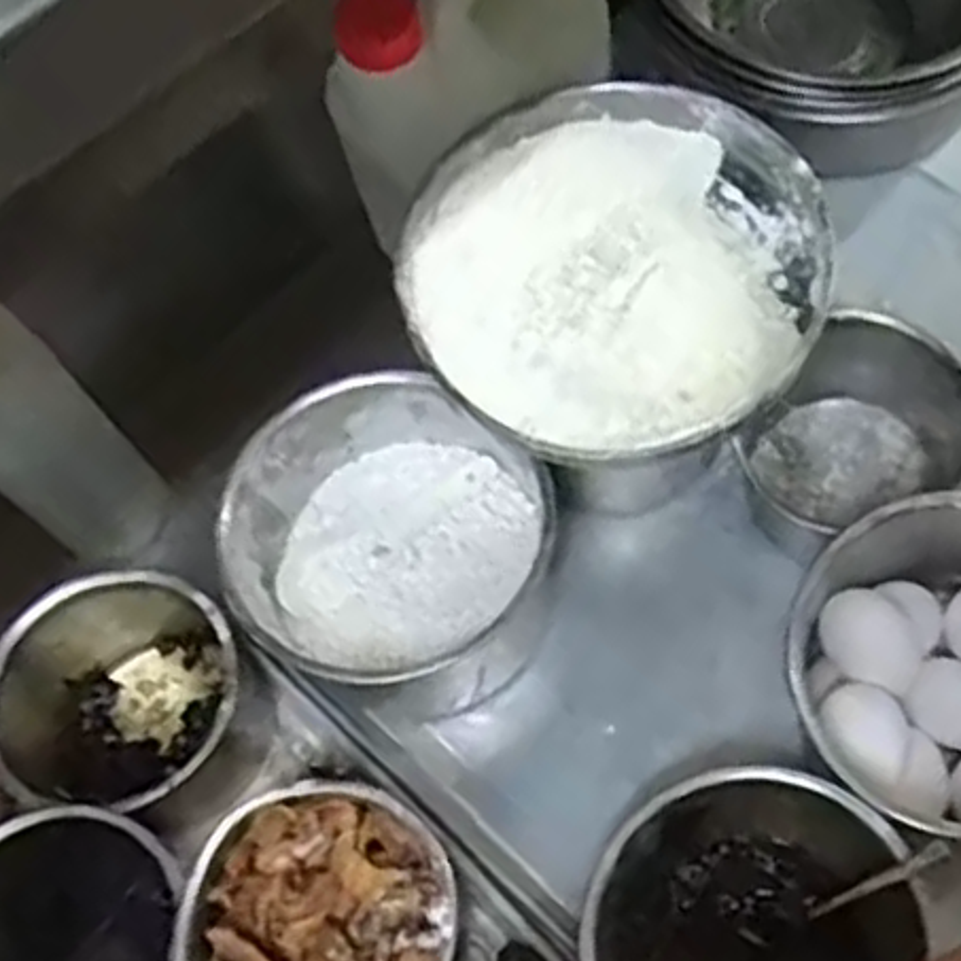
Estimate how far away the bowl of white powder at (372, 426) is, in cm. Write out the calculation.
Opposite edges: (390, 371), (392, 718)
Real size ≈ 17.7 cm
Apparent size = √((392 − 390)² + (718 − 371)²) = 347 px
Focal length ≈ 1200 px
Depth = focal length × real size ÷ apparent size = 1200 × 17.7 ÷ 347 = 61.2 cm
